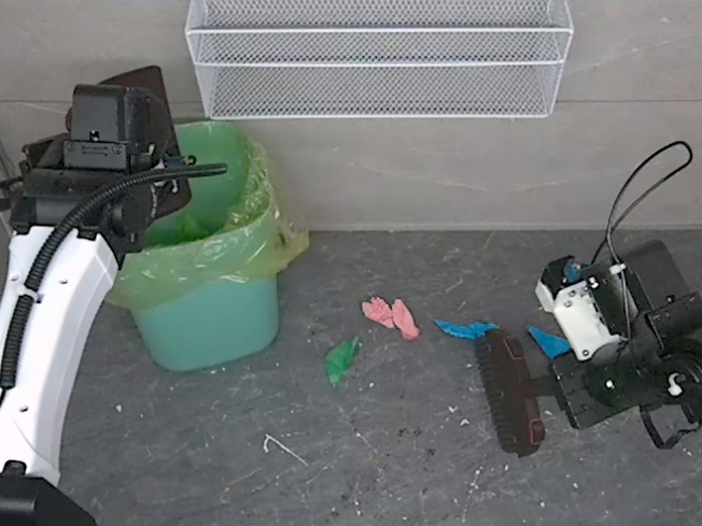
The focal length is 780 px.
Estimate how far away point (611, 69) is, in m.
1.047
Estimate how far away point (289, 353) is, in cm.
109.1
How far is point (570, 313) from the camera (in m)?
0.717
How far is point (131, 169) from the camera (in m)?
0.638
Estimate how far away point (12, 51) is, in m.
1.024
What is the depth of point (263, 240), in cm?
91.0
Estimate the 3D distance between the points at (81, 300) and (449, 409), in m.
0.594
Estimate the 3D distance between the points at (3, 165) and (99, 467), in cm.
48.1
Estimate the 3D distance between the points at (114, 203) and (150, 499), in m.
0.500
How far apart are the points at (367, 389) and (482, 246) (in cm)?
32.0
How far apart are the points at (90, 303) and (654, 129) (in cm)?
86.1
